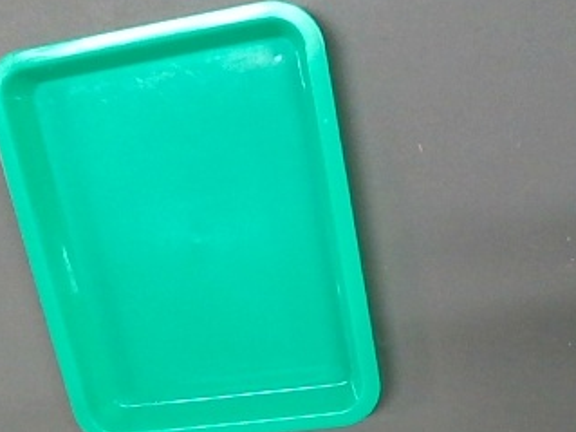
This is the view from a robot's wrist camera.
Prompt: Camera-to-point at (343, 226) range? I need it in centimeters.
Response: 51.7 cm

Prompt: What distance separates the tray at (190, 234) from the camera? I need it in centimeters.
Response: 57.0 cm

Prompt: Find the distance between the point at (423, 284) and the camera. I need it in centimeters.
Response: 54.9 cm

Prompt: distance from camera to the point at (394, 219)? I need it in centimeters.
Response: 54.2 cm

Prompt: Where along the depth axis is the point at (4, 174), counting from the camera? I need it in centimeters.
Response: 58.6 cm

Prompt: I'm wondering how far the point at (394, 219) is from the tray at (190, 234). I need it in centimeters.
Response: 16.4 cm

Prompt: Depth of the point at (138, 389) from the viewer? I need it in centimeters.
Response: 60.9 cm

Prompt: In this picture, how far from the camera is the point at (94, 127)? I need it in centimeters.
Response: 56.3 cm

